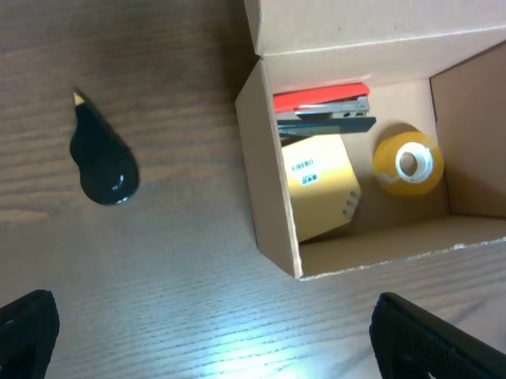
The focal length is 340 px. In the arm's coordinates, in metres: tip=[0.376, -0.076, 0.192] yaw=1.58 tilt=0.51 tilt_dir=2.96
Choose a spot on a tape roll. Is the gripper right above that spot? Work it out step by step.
Tape roll: at (409, 157)
Going straight down, the gripper lands at: (184, 240)
Offset right in the image ≈ 0.197 m
Offset up in the image ≈ 0.075 m
Image right, in the arm's axes = (cos(yaw), sin(yaw)) = (cos(1.58), sin(1.58)) = (-0.009, 1.000)
Image up, in the arm's axes = (-sin(yaw), cos(yaw)) = (-1.000, -0.009)
Move = offset right × image right + offset up × image up = 0.197 × (-0.009, 1.000) + 0.075 × (-1.000, -0.009) = (-0.077, 0.196) m
Target = tip + move = (0.376, -0.076) + (-0.077, 0.196) = (0.299, 0.120) m
Distance to move = √((-0.077)² + 0.196²) = 0.211 m
Lined up (within 0.02 m)? 0.211 ≥ 0.02, so no
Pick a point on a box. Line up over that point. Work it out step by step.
Box: at (446, 57)
Going straight down, the gripper lands at: (184, 240)
Offset right in the image ≈ 0.196 m
Offset up in the image ≈ 0.146 m
Image right, in the arm's axes = (cos(yaw), sin(yaw)) = (cos(1.58), sin(1.58)) = (-0.009, 1.000)
Image up, in the arm's axes = (-sin(yaw), cos(yaw)) = (-1.000, -0.009)
Move = offset right × image right + offset up × image up = 0.196 × (-0.009, 1.000) + 0.146 × (-1.000, -0.009) = (-0.148, 0.195) m
Target = tip + move = (0.376, -0.076) + (-0.148, 0.195) = (0.228, 0.119) m
Distance to move = √((-0.148)² + 0.195²) = 0.245 m
Lined up already (within 0.02 m)? 0.245 ≥ 0.02, so no
